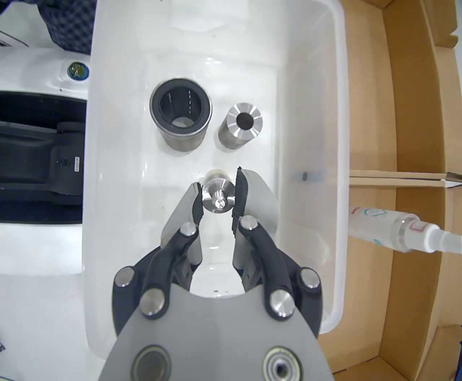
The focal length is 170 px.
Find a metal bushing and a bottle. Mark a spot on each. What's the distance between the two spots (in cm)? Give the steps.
Metal bushing: at (180, 106), depth ≈ 16.9 cm
Bottle: at (397, 230), depth ≈ 15.3 cm
Offset across the image ≈ 24.2 cm
Depth offset = 16.9 - 15.3 = 1.6 cm
Distance = √(offset across the image² + depth offset²) = √(24.2² + 1.6²) = 24.3 cm
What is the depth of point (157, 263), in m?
0.070
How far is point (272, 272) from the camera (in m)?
0.067
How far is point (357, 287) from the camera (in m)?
0.254
